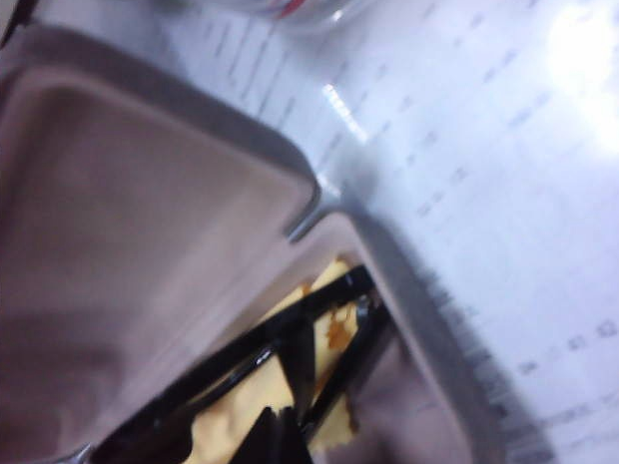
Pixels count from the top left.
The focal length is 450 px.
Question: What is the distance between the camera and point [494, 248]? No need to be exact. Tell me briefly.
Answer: Roughly 87mm from the viewpoint.

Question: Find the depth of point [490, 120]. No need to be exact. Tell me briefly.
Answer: 85mm, roughly.

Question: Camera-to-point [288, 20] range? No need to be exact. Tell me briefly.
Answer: It's 110mm away.

